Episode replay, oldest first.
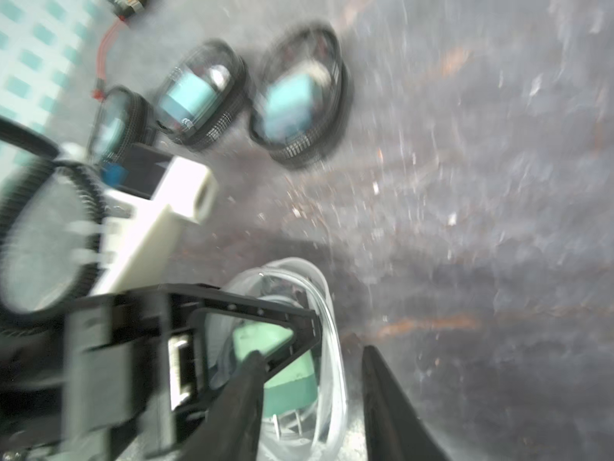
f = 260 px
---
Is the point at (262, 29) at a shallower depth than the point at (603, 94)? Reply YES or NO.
NO
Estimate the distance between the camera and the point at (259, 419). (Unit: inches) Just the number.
3.6
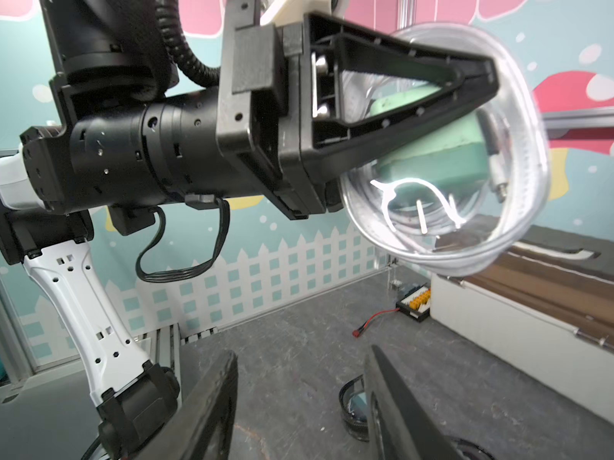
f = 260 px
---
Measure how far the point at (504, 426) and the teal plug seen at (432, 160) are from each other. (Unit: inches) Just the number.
20.0
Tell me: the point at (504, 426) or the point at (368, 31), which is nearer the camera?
point at (368, 31)
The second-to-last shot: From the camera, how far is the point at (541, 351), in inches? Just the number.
5.1
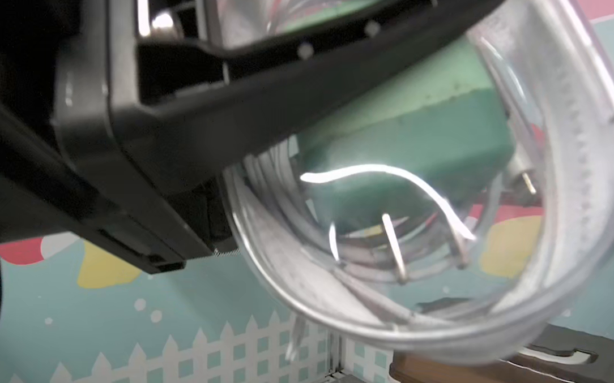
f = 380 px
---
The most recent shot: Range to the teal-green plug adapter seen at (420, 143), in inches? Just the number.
3.1
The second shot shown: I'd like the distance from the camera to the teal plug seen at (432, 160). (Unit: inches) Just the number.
4.2
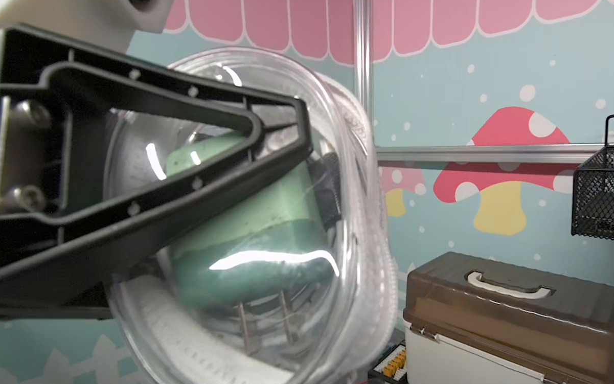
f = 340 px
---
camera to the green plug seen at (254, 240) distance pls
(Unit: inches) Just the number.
3.7
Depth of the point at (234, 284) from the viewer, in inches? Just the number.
3.7
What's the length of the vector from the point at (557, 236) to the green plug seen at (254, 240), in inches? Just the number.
26.0
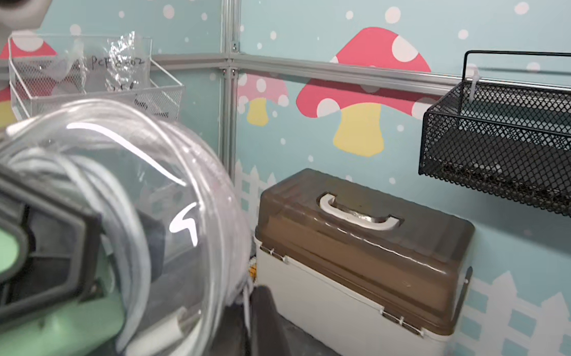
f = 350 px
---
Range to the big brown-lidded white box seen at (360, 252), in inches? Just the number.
21.9
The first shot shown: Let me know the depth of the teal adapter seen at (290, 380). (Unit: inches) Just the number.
5.5
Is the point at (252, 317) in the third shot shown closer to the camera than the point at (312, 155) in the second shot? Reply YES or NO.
NO
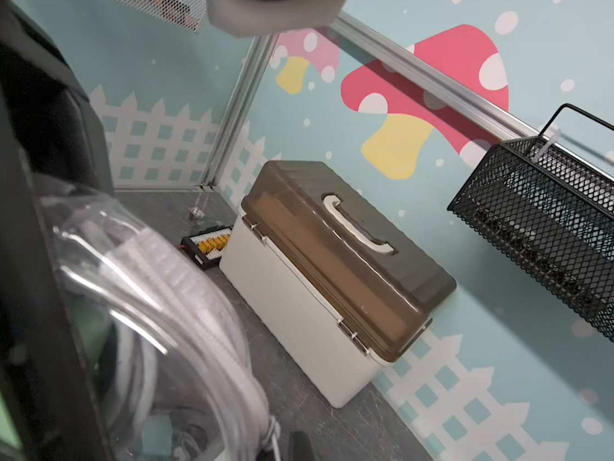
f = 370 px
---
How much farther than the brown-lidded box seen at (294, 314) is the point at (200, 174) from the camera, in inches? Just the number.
14.6
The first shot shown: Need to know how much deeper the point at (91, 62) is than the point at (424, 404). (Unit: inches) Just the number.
12.7
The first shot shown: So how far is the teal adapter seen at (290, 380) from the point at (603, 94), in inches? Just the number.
9.1
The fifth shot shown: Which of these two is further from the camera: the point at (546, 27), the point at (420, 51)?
point at (420, 51)
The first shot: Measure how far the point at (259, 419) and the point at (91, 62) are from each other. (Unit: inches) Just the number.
25.2
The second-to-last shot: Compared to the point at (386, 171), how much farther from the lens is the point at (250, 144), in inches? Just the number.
8.6
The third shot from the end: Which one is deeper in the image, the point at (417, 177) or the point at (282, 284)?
point at (417, 177)
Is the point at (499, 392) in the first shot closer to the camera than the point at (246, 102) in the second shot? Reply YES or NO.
NO
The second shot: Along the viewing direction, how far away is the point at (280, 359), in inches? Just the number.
21.6
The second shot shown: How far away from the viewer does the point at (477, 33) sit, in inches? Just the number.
4.2
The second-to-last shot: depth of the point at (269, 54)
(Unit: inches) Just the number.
31.6
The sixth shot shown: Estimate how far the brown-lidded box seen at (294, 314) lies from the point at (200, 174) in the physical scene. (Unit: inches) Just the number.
20.3
